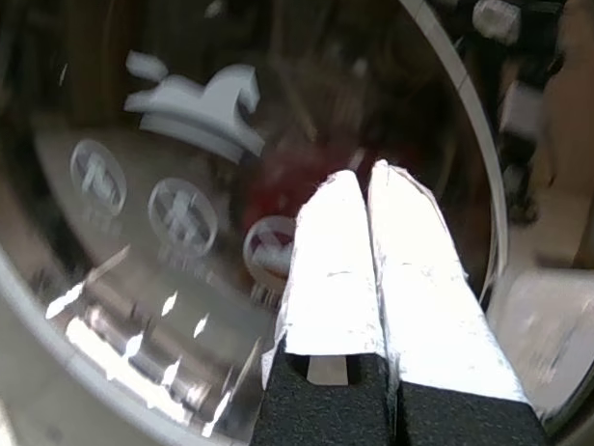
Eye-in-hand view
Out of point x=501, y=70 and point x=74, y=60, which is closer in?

point x=501, y=70

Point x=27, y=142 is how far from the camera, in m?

0.466 m

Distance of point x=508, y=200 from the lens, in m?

0.304 m

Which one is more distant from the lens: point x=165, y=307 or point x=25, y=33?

point x=165, y=307

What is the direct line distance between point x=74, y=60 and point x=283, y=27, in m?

0.158 m

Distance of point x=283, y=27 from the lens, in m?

0.314 m

